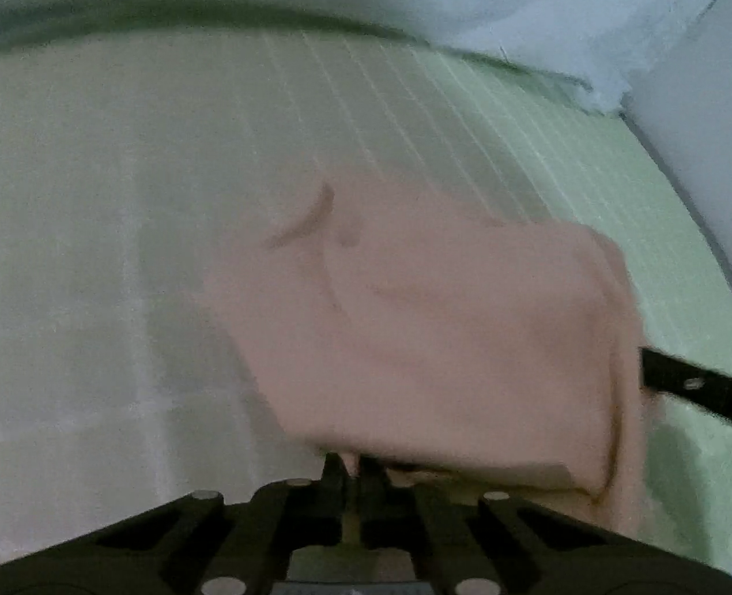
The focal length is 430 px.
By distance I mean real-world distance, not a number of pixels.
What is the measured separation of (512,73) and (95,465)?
565 millimetres

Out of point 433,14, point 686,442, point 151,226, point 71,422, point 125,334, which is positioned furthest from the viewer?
point 433,14

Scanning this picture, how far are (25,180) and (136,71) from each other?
0.438 feet

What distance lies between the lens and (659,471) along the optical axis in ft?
0.785

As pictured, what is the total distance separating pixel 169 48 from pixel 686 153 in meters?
0.757

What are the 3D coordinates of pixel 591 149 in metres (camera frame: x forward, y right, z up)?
(0.451, 0.272, 0.186)

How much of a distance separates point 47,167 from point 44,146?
24 millimetres

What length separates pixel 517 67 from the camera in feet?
1.477

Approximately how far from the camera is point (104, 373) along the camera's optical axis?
0.514 feet

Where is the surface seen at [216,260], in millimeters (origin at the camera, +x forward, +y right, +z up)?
(202, -73, 19)

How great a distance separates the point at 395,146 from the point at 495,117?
0.503 feet

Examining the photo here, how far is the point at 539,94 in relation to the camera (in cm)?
48.1

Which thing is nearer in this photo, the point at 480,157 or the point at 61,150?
the point at 61,150

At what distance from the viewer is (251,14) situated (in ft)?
1.031

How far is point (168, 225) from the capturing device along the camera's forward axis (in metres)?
0.206

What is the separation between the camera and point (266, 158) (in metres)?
0.255

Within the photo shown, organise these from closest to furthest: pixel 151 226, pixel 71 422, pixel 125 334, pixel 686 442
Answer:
1. pixel 71 422
2. pixel 125 334
3. pixel 151 226
4. pixel 686 442

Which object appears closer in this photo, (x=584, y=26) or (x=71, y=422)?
(x=71, y=422)

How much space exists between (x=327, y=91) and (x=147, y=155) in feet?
0.510

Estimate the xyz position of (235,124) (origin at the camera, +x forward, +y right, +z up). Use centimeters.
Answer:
(26.4, -8.5, 11.8)

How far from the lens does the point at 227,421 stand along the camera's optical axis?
167mm

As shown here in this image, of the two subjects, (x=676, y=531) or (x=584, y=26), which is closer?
(x=676, y=531)

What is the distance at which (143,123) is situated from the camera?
0.787ft
